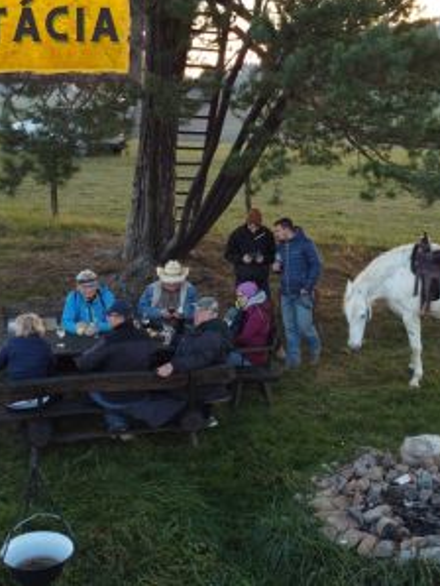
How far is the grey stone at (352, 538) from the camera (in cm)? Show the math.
Opposite edges: (337, 537), (363, 537)
Actual size ≈ 18.1 cm
Size in the image = 363 − 337 = 26 px
Focal length ≈ 770 px
Distance from the camera = focal length × actual size / size in the image = 770 × 18.1 / 26 = 536.0 cm
